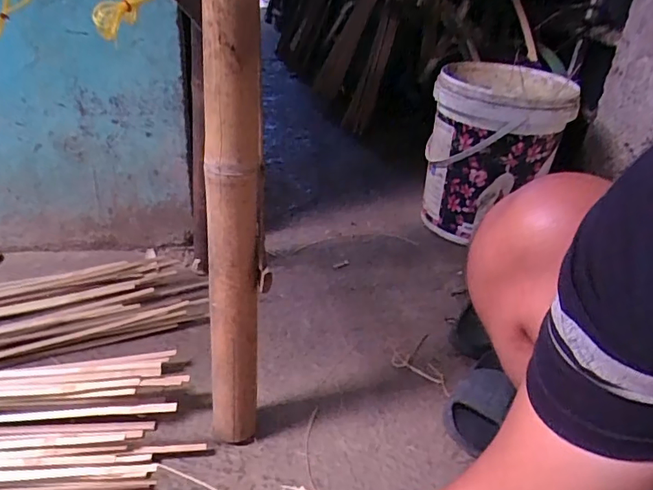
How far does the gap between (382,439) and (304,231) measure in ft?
1.991

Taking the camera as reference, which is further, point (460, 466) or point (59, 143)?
point (59, 143)

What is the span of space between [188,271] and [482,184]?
676 mm

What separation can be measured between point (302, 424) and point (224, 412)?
0.436 feet

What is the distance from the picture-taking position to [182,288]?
0.995 metres

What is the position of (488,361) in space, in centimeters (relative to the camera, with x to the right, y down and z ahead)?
(28.2, 20.2, 87.3)

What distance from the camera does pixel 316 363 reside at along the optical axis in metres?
0.868

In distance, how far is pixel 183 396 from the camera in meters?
0.772

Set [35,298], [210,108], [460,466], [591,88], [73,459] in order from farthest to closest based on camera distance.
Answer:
[591,88], [35,298], [460,466], [73,459], [210,108]

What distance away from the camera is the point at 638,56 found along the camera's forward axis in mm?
1158

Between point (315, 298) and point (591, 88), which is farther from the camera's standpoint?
point (591, 88)

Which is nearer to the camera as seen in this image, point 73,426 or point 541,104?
point 73,426

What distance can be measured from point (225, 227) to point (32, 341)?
45.5 cm

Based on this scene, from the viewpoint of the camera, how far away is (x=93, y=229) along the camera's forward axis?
105.8cm

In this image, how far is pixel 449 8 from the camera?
1640mm

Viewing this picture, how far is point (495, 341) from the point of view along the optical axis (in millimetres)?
425

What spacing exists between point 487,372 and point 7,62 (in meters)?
0.929

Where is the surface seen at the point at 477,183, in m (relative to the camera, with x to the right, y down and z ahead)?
(0.345, -0.140, 1.152)

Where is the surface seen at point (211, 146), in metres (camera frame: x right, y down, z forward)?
(-0.119, -0.102, 0.521)

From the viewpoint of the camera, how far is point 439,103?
1.150 metres

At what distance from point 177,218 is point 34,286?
12.79 inches

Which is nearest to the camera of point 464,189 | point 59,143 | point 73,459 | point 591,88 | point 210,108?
point 210,108

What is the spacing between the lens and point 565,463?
303mm
